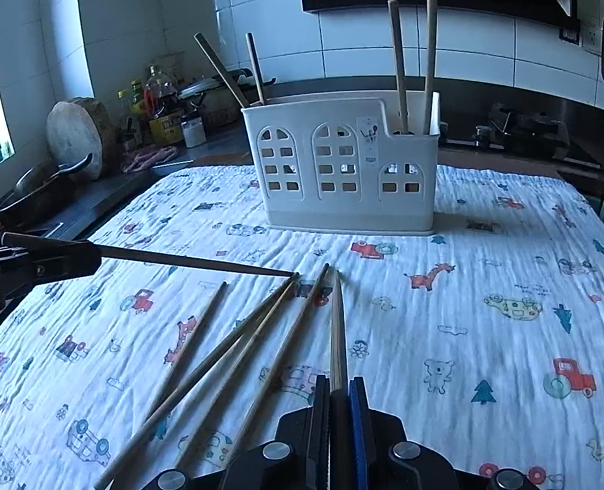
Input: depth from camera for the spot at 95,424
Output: 19.0 cm
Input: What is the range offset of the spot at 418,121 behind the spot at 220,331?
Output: 6.7 cm
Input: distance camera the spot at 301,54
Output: 108.2 cm
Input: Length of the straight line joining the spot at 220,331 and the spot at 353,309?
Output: 10.6 cm
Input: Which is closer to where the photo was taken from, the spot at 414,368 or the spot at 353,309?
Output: the spot at 414,368
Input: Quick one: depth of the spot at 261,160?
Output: 35.0 cm
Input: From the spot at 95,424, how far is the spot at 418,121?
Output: 40.1 cm
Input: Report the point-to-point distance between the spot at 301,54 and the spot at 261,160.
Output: 95.0 cm
